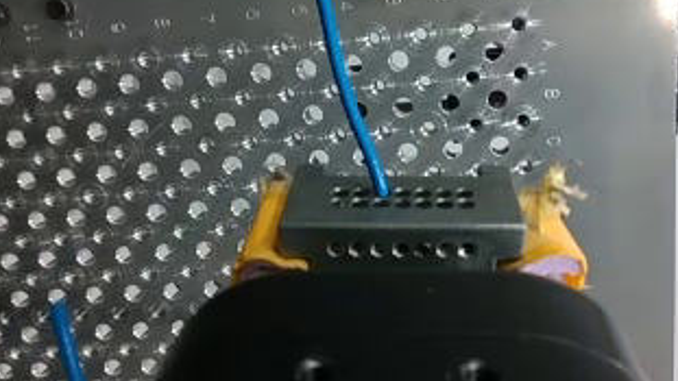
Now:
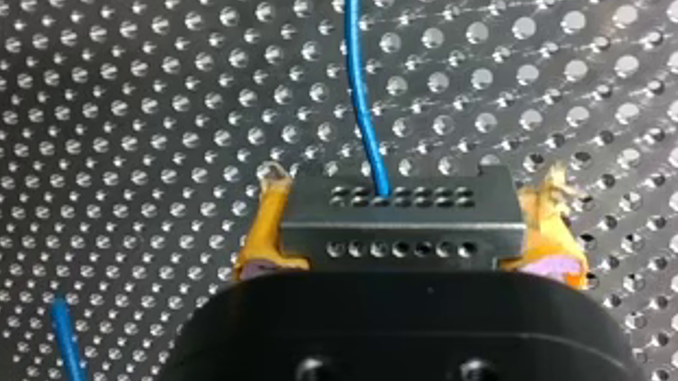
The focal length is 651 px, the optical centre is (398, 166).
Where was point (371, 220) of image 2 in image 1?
moved
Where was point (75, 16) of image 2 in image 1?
out of view
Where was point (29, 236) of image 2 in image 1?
out of view
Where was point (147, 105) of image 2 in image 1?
out of view
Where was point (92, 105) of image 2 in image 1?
out of view
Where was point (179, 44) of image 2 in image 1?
out of view
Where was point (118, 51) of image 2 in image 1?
out of view
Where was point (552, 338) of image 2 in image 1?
on the gripper
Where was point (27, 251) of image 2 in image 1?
out of view
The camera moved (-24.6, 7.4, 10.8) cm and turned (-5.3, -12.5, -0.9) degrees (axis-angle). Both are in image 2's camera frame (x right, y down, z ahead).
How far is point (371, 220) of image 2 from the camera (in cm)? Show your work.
Match in image 1: it moved, so can't triangulate
Depth by eye ≈ 11.4 cm
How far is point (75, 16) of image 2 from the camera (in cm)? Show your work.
Match in image 1: out of view, so can't triangulate
Depth by eye ≈ 34.7 cm
